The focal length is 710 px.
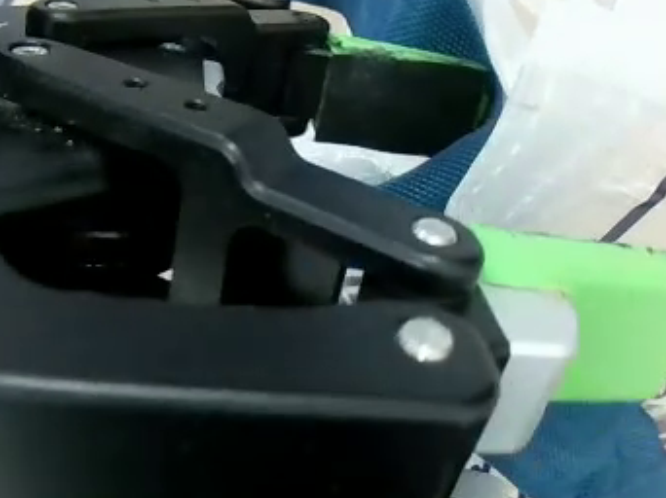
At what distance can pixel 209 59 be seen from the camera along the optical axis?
0.125m

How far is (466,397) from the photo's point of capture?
6.6 centimetres

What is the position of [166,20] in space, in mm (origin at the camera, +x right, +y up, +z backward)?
(-29, 40, -117)

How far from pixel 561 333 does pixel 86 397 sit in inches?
2.54

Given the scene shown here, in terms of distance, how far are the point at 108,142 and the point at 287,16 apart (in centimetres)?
6.6

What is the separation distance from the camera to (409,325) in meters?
0.072

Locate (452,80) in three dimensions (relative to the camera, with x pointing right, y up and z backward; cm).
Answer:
(2.6, 3.6, -14.9)

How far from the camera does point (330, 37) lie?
145mm

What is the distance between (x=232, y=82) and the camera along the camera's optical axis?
0.437ft

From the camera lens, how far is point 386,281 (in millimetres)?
81

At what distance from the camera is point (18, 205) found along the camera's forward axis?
0.241 ft

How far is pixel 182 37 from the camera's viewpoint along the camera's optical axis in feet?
0.396

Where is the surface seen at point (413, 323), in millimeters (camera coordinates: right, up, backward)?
(8, -8, -72)

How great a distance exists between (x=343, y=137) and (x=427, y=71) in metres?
0.023

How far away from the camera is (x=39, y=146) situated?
0.261 feet

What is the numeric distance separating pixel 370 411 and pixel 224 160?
34mm
